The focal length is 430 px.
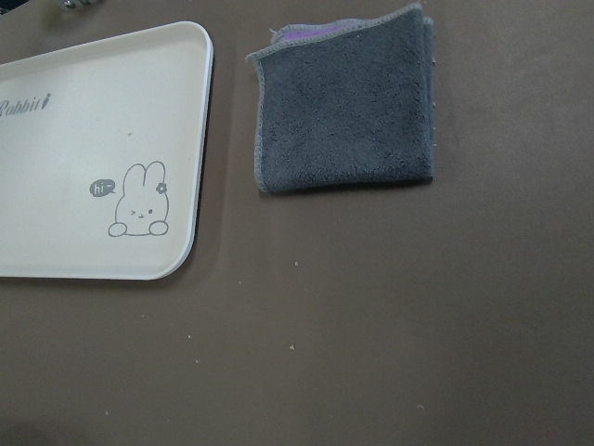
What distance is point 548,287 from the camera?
24.1 cm

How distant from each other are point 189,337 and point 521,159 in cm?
25.3

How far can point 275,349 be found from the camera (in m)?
0.289

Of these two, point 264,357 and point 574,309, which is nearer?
point 574,309

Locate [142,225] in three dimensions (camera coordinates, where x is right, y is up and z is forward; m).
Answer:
(-0.127, -0.003, 0.351)

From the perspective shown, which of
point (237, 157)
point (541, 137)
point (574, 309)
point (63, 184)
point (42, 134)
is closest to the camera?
point (574, 309)

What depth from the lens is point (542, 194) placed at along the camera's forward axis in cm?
25.3

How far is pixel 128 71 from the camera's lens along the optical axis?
399 millimetres

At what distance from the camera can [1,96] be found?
1.508ft

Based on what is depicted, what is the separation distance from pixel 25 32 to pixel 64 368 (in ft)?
1.216

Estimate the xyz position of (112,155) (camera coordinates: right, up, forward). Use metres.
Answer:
(-0.165, 0.059, 0.381)

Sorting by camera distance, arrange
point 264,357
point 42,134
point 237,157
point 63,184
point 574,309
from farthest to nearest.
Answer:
point 42,134
point 63,184
point 237,157
point 264,357
point 574,309

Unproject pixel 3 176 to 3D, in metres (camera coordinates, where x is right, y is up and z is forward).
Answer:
(-0.295, 0.045, 0.427)

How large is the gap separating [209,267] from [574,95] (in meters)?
0.266

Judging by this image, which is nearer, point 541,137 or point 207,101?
point 541,137

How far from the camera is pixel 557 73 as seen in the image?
0.872ft

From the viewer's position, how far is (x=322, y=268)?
290mm

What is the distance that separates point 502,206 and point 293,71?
177mm

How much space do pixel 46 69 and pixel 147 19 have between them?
12.6cm

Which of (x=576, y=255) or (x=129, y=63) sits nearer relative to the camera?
(x=576, y=255)

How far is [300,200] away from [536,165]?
15.2cm

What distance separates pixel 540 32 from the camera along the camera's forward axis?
275 millimetres

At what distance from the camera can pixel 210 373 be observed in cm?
30.2
